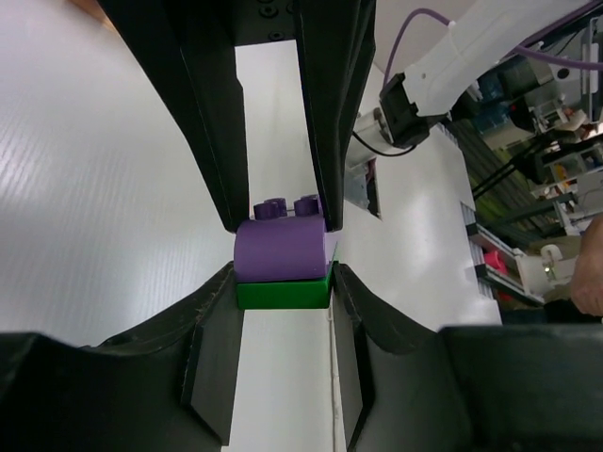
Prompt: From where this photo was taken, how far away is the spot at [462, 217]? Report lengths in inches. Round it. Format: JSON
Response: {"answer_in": 36}

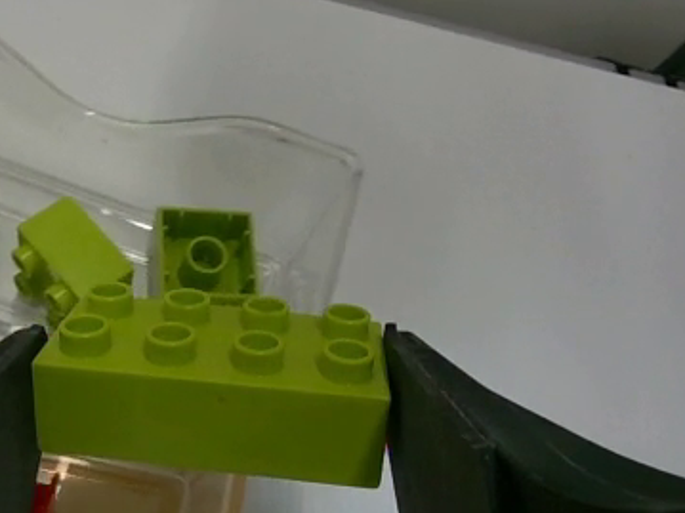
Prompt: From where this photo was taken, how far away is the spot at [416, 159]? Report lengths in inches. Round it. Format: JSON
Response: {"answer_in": 12}

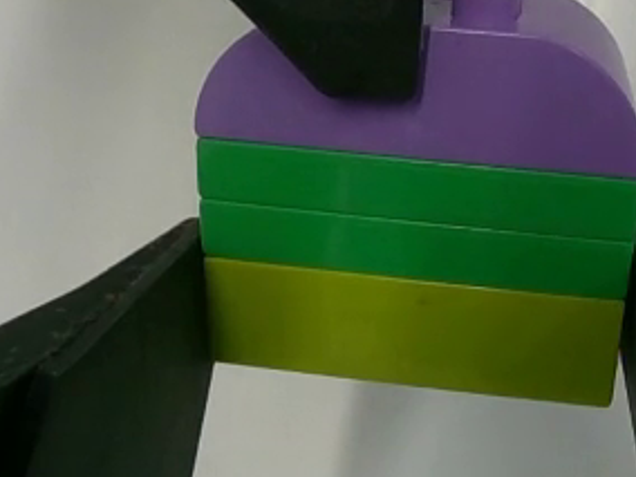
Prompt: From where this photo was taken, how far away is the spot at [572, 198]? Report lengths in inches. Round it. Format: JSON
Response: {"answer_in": 5}

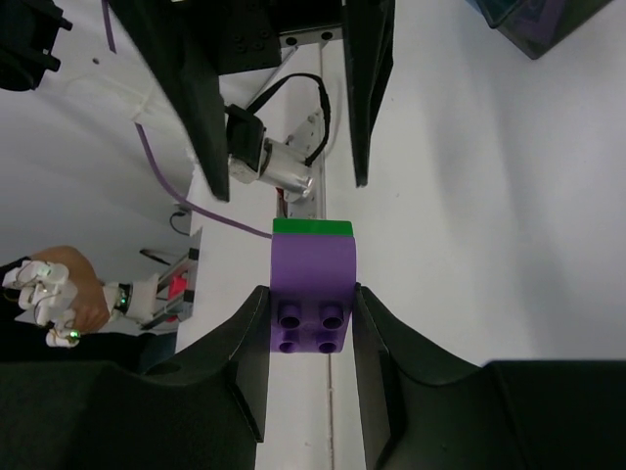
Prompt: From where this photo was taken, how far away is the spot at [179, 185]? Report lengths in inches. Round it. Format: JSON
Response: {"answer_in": 53}

